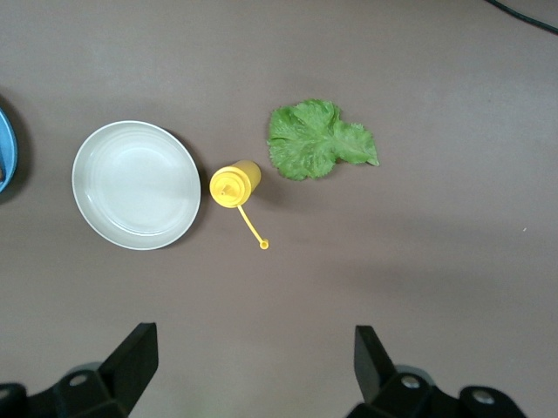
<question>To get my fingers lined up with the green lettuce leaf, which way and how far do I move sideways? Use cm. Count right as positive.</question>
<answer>5.5</answer>
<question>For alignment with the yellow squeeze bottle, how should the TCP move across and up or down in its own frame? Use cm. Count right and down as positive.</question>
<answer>(-4.0, -6.5)</answer>
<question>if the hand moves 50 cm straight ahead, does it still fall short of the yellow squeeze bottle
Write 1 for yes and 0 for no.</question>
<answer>0</answer>
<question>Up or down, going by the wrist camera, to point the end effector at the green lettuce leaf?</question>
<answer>up</answer>
